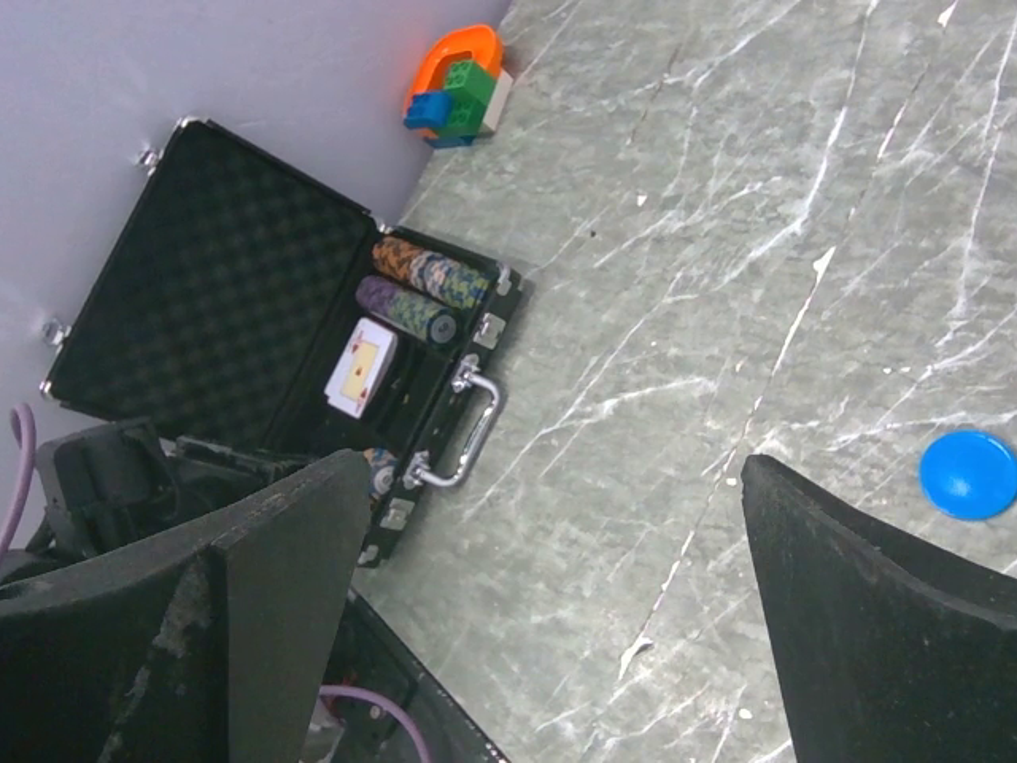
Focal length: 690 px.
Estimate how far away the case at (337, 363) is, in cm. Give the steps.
Actual span ≈ 38.8 cm
Edges: (117, 246), (483, 441)
Apparent span = √((483 - 117)² + (441 - 246)²) = 415 px
Depth = focal length · actual span / apparent span = 690 · 38.8 / 415 = 64.5 cm
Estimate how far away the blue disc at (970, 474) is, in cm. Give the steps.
Actual span ≈ 5.0 cm
Edges: (937, 507), (1003, 442)
Apparent span = √((1003 - 937)² + (507 - 442)²) = 93 px
Depth = focal length · actual span / apparent span = 690 · 5.0 / 93 = 37.1 cm
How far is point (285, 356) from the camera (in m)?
0.735
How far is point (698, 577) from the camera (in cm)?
45.9
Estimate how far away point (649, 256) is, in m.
0.567
